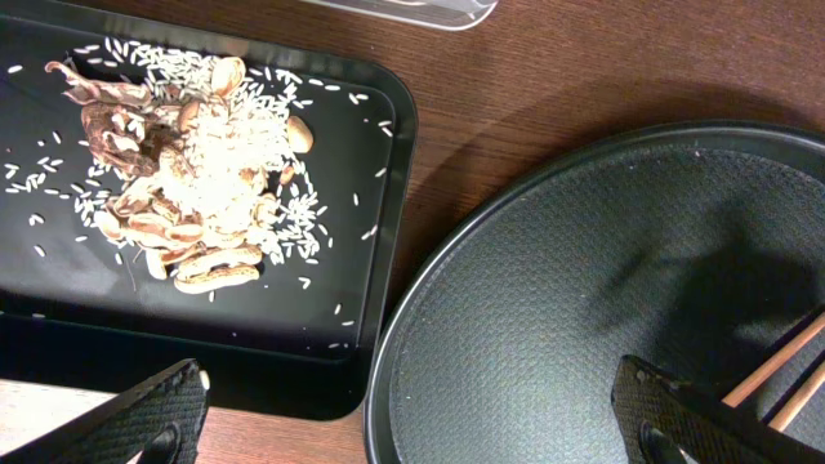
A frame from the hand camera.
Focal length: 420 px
[request] does the gripper need to shift left to line up with the black rectangular tray located at (98,328)
[reply] yes
[request] In gripper-forward terms, how far away is the shallow black tray located at (642,253) from the tips? In mm, please.
[reply] 147 mm more.
[request] Horizontal alignment with the shallow black tray located at (642,253) requires moving which way, left or right?
[reply] Pretty sure it's right.
[request] For this image, determine the depth of the black rectangular tray located at (98,328). In mm, please.
[reply] It's roughly 252 mm from the lens.
